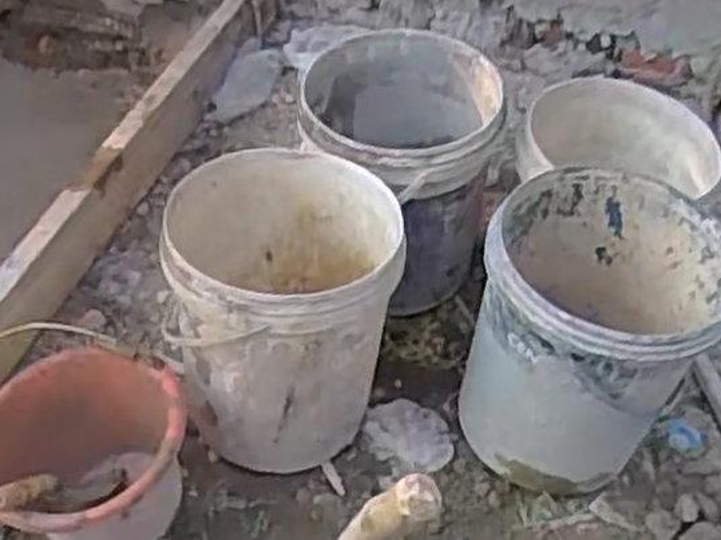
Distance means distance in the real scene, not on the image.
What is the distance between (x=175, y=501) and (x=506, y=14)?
1268 millimetres

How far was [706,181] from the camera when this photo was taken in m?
1.47

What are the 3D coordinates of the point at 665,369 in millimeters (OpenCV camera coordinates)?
(375, 123, 1225)

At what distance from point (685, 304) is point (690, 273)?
4.3 centimetres

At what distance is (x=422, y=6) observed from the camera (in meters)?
2.20

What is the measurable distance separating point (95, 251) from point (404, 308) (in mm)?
564

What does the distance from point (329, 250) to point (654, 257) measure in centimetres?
47.4

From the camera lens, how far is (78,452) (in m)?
1.46

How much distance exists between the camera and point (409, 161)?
142.9cm

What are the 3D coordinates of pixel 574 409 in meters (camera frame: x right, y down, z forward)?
(0.279, 0.182, 1.296)

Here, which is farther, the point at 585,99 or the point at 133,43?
the point at 133,43

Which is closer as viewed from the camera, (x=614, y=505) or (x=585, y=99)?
(x=614, y=505)

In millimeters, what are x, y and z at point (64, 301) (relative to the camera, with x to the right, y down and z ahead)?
(-527, 56, 1736)

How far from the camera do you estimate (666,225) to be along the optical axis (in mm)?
1383

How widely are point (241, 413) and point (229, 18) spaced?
1085 millimetres

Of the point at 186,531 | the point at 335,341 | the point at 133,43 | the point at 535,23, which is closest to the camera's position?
the point at 335,341

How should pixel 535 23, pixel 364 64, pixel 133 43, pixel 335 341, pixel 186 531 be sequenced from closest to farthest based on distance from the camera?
pixel 335 341, pixel 186 531, pixel 364 64, pixel 535 23, pixel 133 43

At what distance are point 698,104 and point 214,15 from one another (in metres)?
1.07

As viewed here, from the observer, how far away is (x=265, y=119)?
2.13 meters

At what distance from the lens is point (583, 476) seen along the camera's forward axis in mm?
1398

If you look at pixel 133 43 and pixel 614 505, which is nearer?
pixel 614 505

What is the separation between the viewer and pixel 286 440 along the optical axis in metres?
1.39

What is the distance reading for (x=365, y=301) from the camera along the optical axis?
1.24 m
